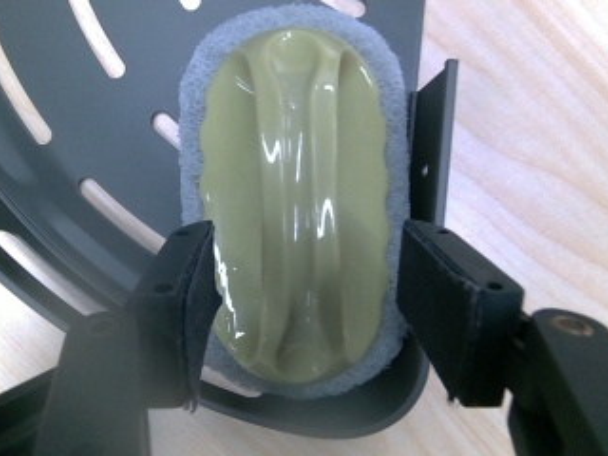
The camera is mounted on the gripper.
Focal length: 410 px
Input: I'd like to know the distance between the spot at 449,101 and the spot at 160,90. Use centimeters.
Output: around 10.8 centimetres
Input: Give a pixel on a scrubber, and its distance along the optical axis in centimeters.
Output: 297,171, 11.2 centimetres
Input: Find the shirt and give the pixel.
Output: not in the image
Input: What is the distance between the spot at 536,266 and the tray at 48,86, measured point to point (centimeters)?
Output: around 21.2 centimetres
